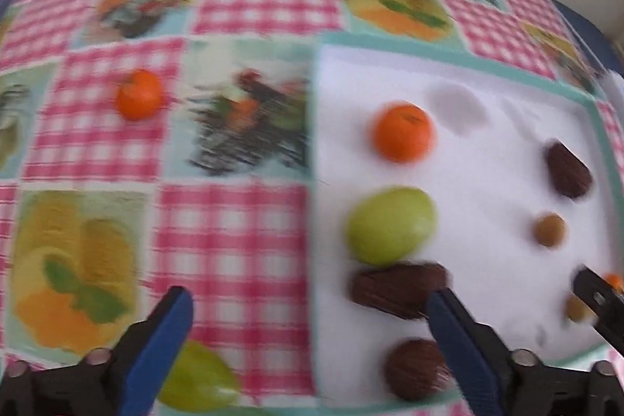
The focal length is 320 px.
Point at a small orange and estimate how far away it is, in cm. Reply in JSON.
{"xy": [403, 131], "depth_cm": 17.6}
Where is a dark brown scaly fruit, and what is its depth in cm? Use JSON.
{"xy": [570, 176], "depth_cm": 19.2}
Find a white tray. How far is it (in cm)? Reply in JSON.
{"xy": [493, 114], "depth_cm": 22.8}
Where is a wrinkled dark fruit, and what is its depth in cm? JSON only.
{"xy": [397, 290], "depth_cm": 15.3}
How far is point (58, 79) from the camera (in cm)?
20.1
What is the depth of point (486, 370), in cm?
6.6
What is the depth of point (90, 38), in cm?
21.4
